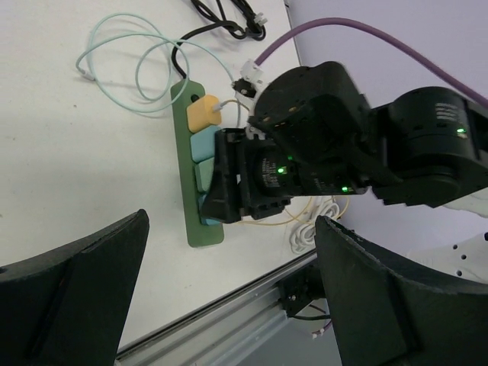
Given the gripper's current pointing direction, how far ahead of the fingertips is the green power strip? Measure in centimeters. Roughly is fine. 12 centimeters.
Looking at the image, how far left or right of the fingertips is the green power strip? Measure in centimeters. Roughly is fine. 5 centimeters left.
